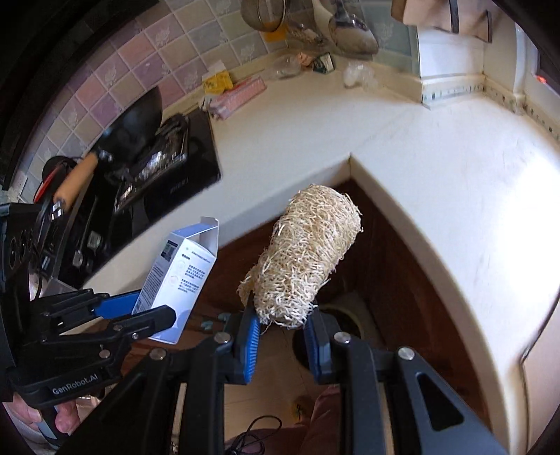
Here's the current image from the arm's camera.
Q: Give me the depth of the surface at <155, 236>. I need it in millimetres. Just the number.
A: 280
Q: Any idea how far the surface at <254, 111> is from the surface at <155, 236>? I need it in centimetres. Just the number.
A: 29.4
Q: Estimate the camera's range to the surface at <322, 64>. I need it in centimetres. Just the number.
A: 36.1
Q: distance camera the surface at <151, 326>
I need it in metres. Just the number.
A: 0.120
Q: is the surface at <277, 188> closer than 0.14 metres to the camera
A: no
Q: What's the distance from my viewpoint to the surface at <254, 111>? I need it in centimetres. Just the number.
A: 36.5
